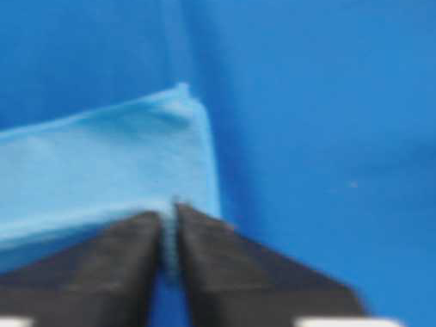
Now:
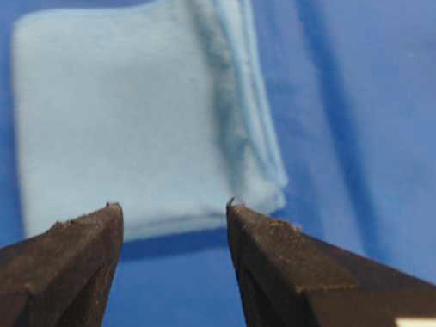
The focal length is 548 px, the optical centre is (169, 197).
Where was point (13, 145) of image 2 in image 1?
out of view
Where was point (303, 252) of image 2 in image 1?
on the gripper
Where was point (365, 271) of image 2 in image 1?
on the gripper
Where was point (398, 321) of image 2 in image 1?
on the gripper
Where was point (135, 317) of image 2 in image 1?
out of view
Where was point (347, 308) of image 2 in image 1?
on the gripper
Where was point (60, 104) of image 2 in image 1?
out of view
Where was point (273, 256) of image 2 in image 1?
on the gripper
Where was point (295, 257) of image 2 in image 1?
on the gripper
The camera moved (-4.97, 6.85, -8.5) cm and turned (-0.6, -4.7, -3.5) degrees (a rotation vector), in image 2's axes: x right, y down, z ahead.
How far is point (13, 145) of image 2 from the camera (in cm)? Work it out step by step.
Same point in image 1: out of view, so can't triangulate
Estimated depth ≈ 33.1 cm
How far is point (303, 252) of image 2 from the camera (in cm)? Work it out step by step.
Same point in image 1: it moves with the camera, so can't triangulate
Estimated depth ≈ 10.2 cm
